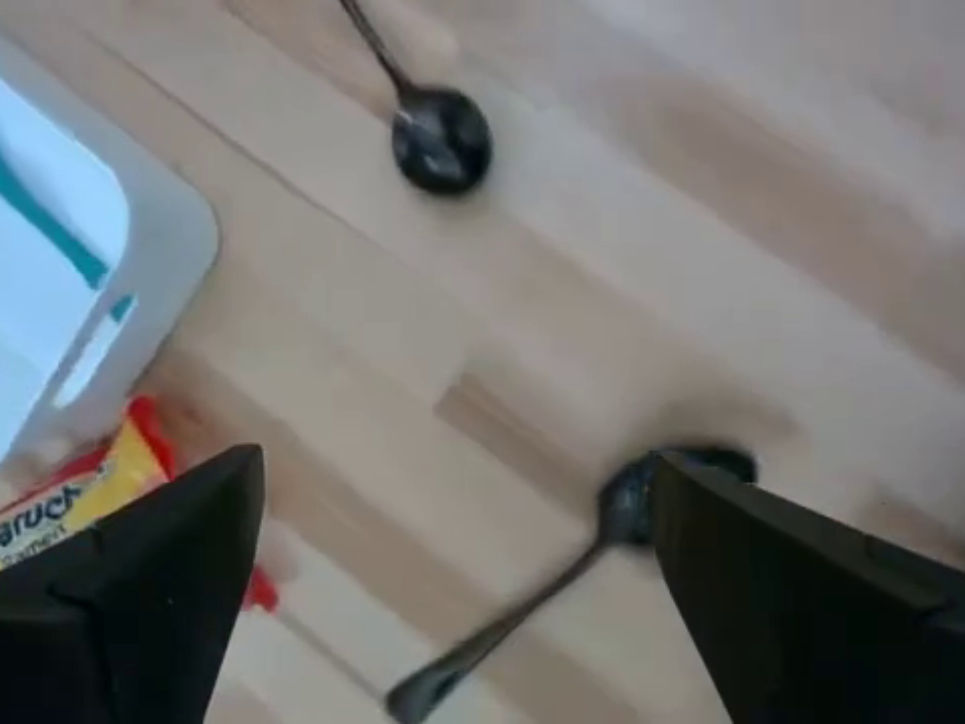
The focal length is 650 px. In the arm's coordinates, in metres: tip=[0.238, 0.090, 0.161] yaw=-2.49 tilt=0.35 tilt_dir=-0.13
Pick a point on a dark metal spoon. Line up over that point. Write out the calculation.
Dark metal spoon: pixel (421, 692)
Where the gripper would land: (524, 359)
Offset right in the image ≈ -0.045 m
Offset up in the image ≈ -0.161 m
Image right, in the arm's axes = (cos(yaw), sin(yaw)) = (cos(-2.49), sin(-2.49)) = (-0.795, -0.606)
Image up, in the arm's axes = (-sin(yaw), cos(yaw)) = (0.606, -0.795)
Move = offset right × image right + offset up × image up = -0.045 × (-0.795, -0.606) + (-0.161) × (0.606, -0.795) = (-0.062, 0.155) m
Goal = tip + move = (0.238, 0.090) + (-0.062, 0.155) = (0.176, 0.245) m
Length of the move = √((-0.062)² + 0.155²) = 0.167 m
Lined up before moving (within 0.02 m)? 0.167 ≥ 0.02, so no
